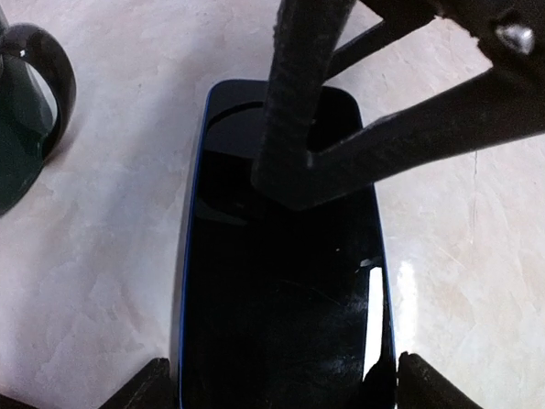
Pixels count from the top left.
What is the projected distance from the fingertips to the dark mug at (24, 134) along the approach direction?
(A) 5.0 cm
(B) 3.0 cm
A
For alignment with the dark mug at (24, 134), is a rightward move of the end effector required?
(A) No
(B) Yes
A
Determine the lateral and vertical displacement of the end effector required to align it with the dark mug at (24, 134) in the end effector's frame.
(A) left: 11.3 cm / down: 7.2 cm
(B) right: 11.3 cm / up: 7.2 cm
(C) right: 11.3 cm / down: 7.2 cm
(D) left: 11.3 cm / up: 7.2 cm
D
